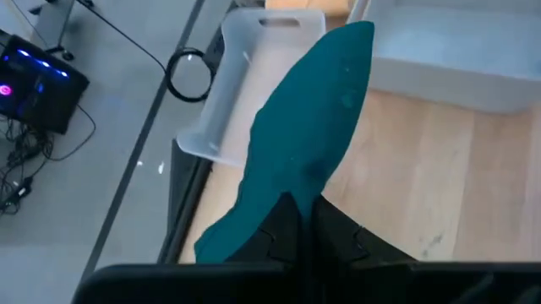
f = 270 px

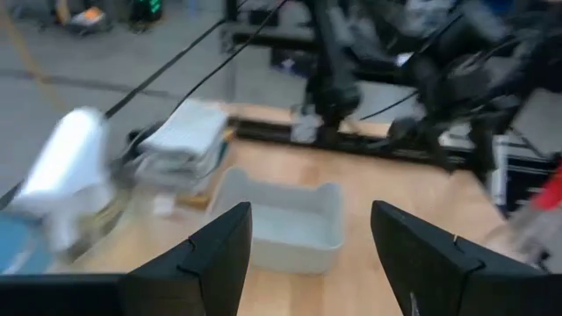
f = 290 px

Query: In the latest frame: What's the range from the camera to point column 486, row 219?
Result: 0.57 m
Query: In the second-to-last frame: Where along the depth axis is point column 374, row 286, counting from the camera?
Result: 0.05 m
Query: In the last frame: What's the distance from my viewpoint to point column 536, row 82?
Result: 0.56 m
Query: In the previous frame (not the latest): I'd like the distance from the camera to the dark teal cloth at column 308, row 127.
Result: 0.11 m
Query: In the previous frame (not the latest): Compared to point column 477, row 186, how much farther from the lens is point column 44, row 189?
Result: 1.58 m
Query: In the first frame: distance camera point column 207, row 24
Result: 1.73 m
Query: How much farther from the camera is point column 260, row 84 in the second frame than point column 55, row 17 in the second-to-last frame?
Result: 0.79 m
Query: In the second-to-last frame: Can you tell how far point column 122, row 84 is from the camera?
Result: 1.86 m
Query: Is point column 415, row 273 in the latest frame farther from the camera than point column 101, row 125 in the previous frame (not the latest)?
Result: No
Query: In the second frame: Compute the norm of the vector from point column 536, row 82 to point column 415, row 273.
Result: 0.69 m
